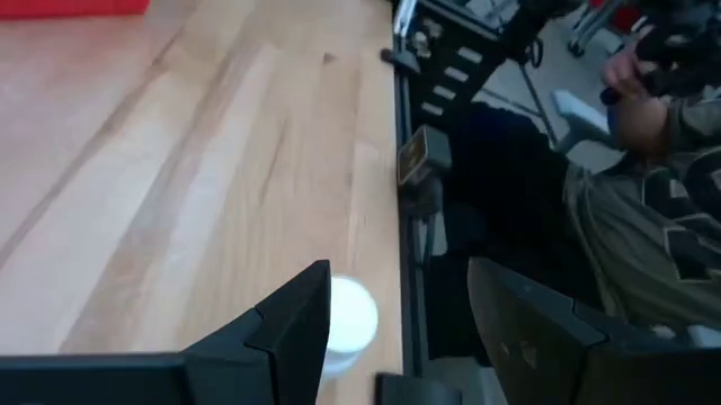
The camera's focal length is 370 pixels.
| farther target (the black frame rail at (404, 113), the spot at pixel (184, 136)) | The black frame rail at (404, 113) |
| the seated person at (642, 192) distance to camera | 0.598 m |
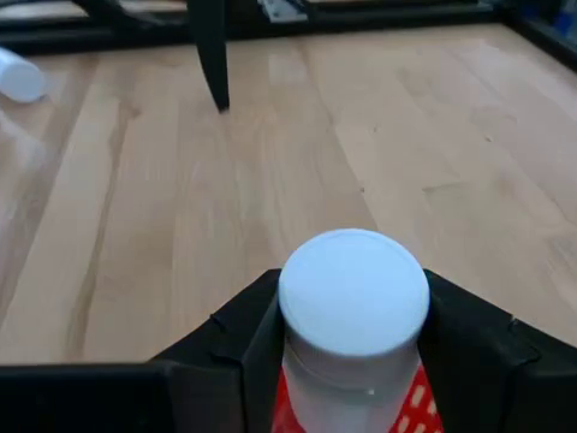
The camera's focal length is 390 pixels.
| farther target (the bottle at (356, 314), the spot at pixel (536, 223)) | The spot at pixel (536, 223) |
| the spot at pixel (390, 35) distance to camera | 0.514 m |
